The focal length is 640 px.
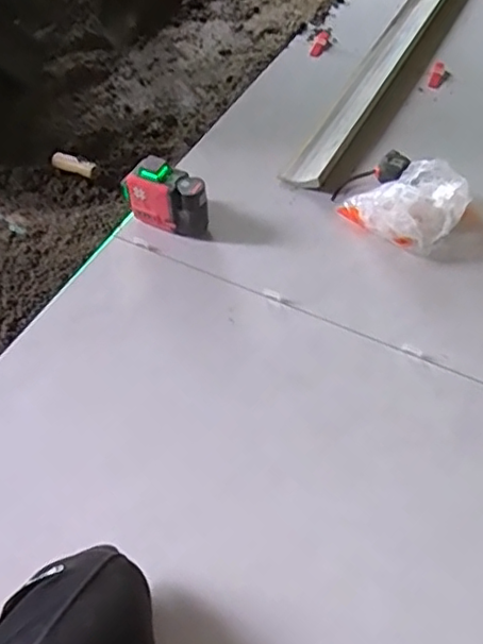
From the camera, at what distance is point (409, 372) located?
92.4cm

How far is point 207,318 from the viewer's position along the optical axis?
3.305ft

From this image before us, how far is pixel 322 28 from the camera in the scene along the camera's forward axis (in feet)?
5.035

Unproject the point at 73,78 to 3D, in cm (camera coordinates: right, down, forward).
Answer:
(-41.3, -60.2, 156.1)

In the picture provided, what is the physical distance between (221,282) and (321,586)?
0.489 m

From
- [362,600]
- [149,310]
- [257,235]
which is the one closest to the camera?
[362,600]

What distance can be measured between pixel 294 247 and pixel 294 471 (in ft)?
1.373

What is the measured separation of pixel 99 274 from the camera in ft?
3.517

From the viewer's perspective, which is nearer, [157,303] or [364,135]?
[157,303]

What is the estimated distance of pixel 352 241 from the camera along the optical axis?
110.1cm

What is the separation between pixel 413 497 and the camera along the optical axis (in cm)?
82.2

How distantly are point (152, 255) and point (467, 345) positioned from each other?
525 millimetres

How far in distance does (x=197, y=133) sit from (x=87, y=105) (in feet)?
1.157

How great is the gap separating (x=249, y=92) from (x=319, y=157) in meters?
0.275

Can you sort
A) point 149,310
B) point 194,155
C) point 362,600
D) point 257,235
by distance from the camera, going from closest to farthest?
point 362,600 < point 149,310 < point 257,235 < point 194,155

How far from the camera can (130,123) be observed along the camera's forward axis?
1.480 m

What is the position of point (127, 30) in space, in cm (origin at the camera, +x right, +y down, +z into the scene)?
(-31.2, -79.6, 172.5)

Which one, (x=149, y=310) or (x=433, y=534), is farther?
(x=149, y=310)

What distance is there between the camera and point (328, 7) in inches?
62.60

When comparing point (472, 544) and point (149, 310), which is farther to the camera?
point (149, 310)

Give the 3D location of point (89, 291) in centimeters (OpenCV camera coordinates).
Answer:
(-24.8, -5.0, 104.1)

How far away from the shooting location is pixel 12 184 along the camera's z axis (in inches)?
52.47

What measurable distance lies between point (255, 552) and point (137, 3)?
152.5 centimetres
